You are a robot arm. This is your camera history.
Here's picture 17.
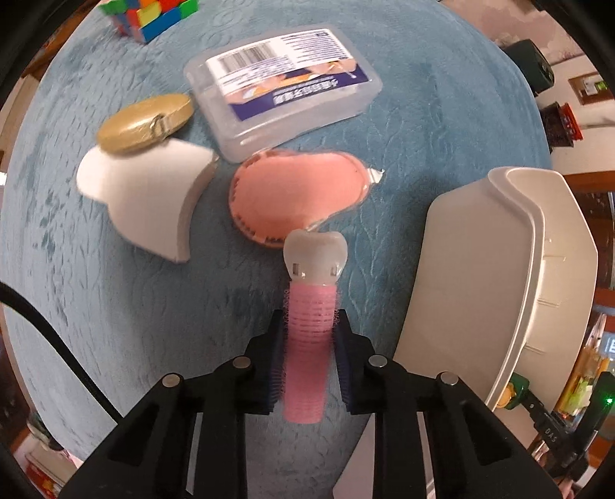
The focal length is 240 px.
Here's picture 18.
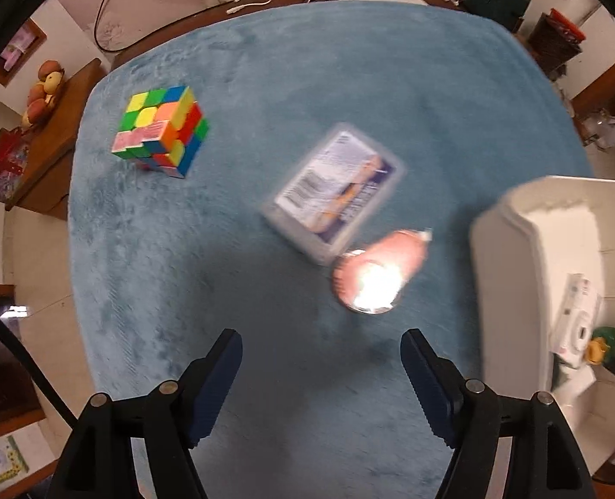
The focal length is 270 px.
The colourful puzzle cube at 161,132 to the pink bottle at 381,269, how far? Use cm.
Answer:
17.8 cm.
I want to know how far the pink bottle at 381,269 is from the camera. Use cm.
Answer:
17.0 cm.
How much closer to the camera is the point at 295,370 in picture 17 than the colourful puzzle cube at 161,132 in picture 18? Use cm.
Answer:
5.4 cm.
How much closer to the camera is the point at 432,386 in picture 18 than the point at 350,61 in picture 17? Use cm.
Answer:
3.1 cm.
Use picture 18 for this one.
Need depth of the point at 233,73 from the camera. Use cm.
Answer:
21.5 cm.
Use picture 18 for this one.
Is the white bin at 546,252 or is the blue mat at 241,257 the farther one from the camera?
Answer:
The blue mat.
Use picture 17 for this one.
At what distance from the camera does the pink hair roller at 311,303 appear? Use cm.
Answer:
9.4 cm.
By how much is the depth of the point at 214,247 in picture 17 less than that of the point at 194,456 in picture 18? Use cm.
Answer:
6.1 cm.
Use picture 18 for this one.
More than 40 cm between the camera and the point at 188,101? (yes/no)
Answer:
No.
